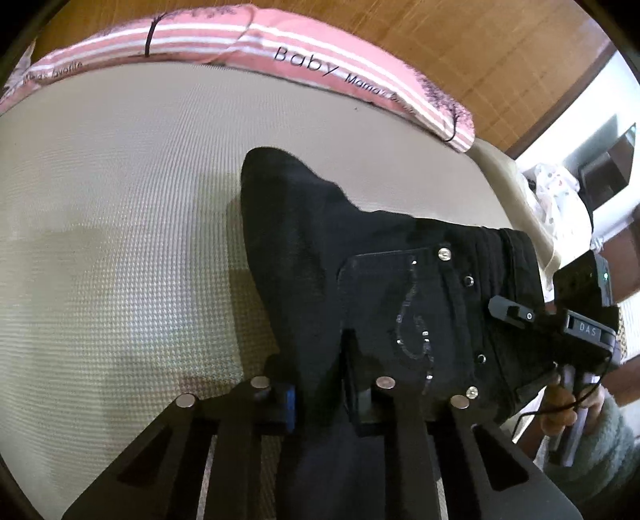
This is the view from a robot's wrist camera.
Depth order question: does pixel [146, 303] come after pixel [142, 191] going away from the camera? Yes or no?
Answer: No.
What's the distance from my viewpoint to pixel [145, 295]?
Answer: About 124 millimetres.
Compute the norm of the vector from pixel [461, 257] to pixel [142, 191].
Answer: About 263 millimetres.
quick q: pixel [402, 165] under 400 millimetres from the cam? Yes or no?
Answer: Yes.
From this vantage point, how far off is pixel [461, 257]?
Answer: About 187 millimetres.
